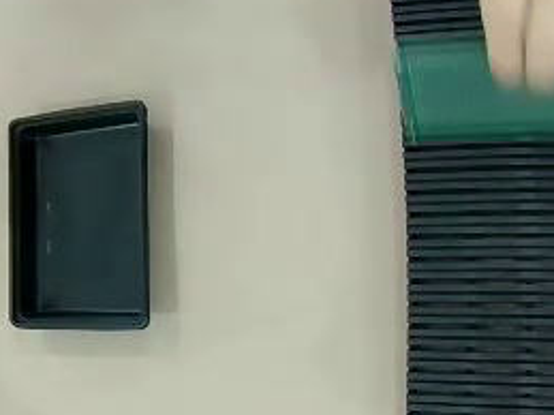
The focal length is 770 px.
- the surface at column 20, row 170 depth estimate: 26.0 inches.
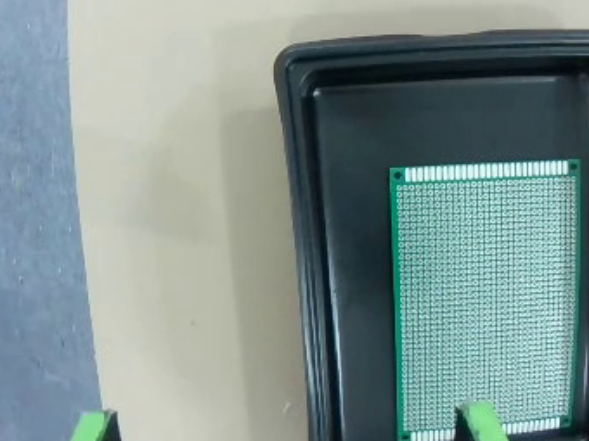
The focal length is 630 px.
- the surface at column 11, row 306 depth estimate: 46.6 inches.
